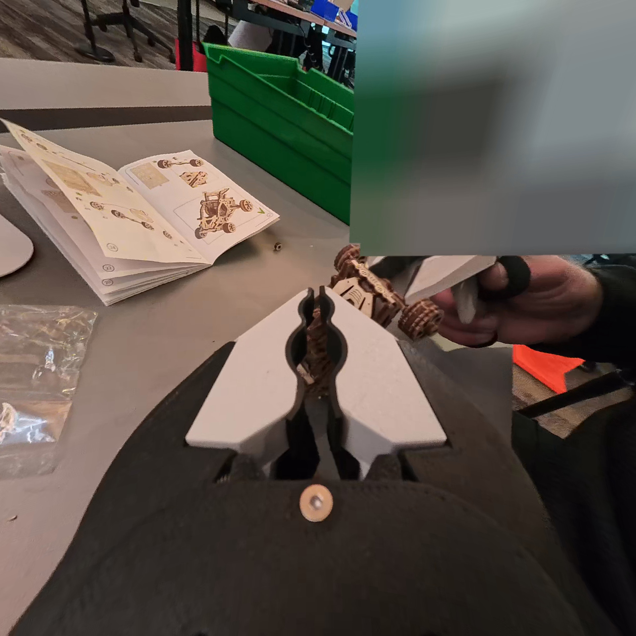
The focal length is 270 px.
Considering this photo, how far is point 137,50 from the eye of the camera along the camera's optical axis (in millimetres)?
2268

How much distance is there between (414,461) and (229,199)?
0.297 metres

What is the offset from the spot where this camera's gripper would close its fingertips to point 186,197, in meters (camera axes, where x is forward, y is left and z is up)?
(0.125, 0.136, 0.110)

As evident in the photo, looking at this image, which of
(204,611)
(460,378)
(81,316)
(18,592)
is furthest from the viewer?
(460,378)

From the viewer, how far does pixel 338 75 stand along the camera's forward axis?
349.6 centimetres

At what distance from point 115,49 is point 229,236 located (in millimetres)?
3421

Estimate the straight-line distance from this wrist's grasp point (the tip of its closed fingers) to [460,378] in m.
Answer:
0.199

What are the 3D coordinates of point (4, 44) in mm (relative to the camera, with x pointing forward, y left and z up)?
(1723, 2025, 1766)

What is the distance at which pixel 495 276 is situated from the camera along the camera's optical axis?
169mm

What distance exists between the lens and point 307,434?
18.5 centimetres

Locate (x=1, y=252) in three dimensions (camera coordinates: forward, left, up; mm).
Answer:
(191, 226, 46)

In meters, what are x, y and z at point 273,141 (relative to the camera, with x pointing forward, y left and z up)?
(0.361, 0.060, 0.239)

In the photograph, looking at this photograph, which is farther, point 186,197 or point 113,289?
point 186,197

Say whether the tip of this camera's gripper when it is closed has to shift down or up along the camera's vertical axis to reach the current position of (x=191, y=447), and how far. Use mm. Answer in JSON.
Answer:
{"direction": "down", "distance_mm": 46}

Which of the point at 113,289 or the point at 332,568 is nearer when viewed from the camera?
the point at 332,568

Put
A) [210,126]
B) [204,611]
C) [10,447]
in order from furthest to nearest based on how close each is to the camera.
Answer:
1. [210,126]
2. [10,447]
3. [204,611]

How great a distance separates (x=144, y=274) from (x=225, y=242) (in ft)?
0.251

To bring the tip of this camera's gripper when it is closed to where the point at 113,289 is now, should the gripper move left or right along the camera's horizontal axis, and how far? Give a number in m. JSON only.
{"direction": "left", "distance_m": 0.148}

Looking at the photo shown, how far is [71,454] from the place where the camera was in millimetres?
140

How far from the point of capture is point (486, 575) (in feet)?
0.135

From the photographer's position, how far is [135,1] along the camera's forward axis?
2.199m

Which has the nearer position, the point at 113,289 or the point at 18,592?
the point at 18,592

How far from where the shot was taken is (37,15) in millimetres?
2180

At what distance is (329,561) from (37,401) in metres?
0.188

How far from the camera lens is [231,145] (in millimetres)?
402

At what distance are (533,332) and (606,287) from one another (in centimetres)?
6.4

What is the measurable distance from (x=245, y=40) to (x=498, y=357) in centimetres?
370.1
